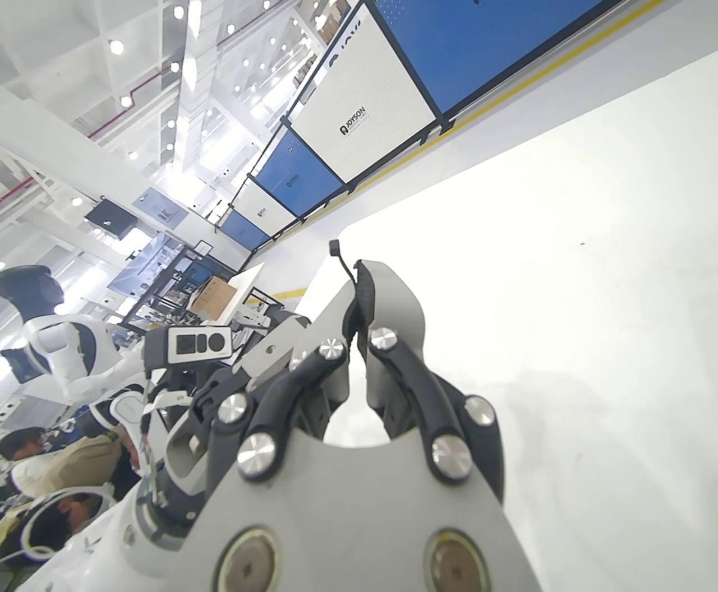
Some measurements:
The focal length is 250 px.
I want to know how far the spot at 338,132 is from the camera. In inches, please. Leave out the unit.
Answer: 98.3
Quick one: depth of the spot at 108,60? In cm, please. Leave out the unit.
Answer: 308.1
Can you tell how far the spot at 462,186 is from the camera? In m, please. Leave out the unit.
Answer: 0.434
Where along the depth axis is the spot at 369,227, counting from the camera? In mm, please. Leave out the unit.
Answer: 606
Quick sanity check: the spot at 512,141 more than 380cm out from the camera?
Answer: no
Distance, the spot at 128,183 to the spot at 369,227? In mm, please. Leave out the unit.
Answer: 4729
